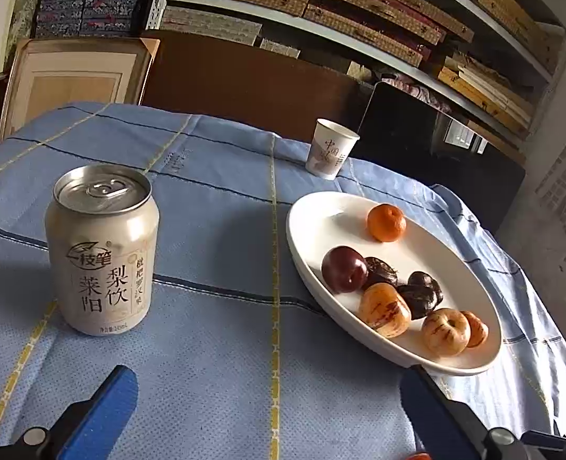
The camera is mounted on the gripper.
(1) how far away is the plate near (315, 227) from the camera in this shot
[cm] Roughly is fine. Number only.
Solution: 34
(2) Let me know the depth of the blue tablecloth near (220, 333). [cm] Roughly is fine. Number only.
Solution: 21
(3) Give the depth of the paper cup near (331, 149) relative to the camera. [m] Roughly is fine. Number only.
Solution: 0.49
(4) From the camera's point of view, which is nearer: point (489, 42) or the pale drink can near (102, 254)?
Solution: pale drink can near (102, 254)
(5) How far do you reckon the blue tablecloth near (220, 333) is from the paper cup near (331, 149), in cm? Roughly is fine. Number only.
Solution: 36
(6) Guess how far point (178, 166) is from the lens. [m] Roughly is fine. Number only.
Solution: 0.39
